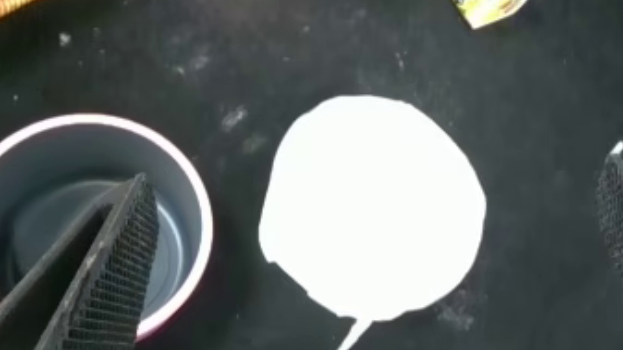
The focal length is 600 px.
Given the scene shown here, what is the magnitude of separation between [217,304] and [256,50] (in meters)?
0.136

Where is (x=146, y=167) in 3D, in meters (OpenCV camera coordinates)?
(-0.069, -0.003, 0.252)

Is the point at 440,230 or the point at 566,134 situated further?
the point at 566,134

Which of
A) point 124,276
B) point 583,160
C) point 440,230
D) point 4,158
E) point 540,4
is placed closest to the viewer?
point 124,276

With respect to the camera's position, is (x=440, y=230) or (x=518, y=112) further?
(x=518, y=112)

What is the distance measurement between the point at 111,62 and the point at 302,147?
4.18 inches

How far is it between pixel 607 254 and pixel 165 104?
257 mm

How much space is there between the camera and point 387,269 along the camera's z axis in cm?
25.9

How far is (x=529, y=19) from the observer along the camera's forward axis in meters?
0.387

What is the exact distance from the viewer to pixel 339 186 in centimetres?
27.0

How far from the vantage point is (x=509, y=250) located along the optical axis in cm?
31.8

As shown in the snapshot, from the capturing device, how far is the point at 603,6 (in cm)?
41.1

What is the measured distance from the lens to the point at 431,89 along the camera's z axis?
345mm

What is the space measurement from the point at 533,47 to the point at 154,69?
23.4cm

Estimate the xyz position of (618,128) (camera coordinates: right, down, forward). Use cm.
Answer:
(19.5, -2.9, 37.4)

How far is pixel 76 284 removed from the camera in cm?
8.5

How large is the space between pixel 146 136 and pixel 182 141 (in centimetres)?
6.1

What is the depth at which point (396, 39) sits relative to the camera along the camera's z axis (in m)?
0.352

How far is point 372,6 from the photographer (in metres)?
0.356

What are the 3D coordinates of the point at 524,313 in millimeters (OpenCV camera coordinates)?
(112, 73, 306)

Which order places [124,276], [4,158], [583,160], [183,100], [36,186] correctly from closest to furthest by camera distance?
[124,276] < [4,158] < [36,186] < [183,100] < [583,160]

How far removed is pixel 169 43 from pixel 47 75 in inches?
2.38

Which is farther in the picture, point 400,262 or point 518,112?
point 518,112
